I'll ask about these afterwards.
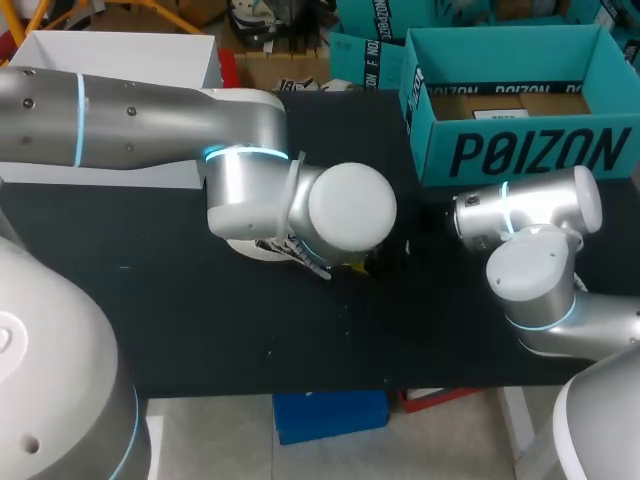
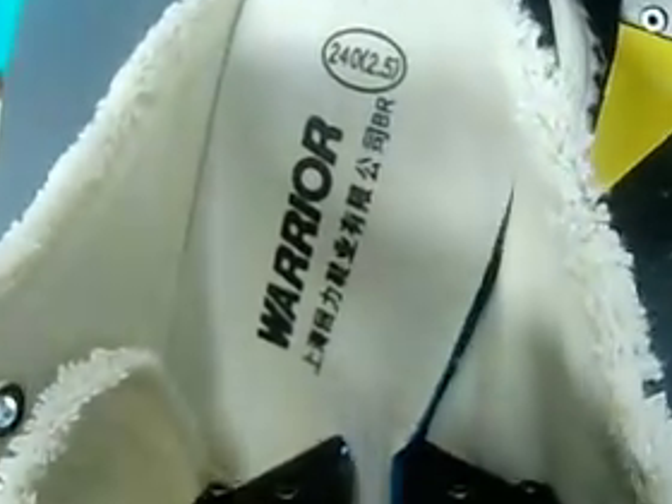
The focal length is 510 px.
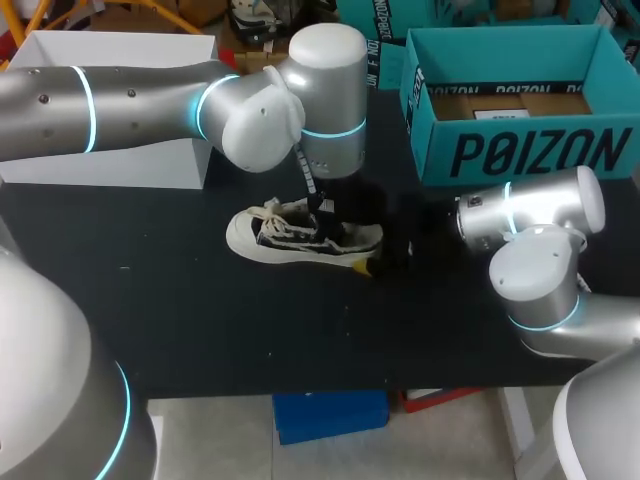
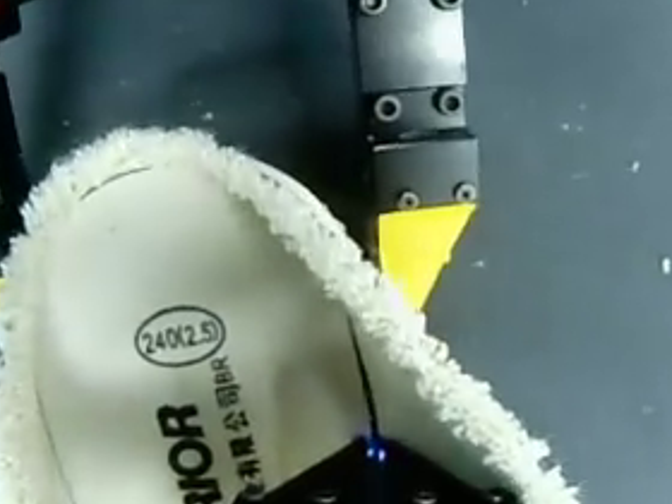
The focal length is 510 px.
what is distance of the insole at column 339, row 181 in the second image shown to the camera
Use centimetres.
approximately 10 centimeters

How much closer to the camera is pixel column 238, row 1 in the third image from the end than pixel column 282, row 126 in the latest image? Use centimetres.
3 centimeters

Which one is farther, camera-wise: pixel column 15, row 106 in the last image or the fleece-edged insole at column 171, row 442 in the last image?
pixel column 15, row 106 in the last image

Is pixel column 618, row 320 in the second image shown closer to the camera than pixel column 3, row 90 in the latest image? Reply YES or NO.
YES

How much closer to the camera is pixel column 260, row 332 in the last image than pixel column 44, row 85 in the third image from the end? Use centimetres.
15 centimeters

